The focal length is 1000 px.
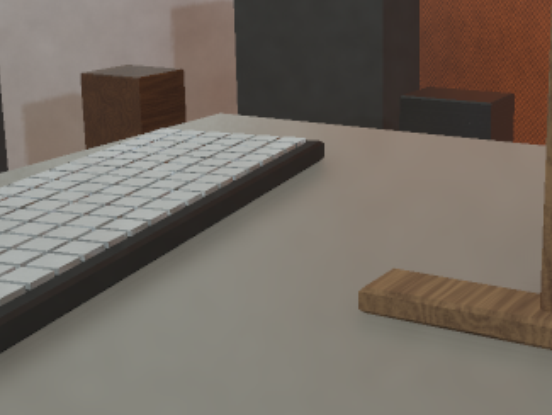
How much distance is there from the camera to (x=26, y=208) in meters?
0.54

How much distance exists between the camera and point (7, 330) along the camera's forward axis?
40.3 cm

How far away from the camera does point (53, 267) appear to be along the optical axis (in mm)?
446

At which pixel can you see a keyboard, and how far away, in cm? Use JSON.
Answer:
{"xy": [17, 250], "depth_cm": 47.1}

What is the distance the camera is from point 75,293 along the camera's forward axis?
442mm
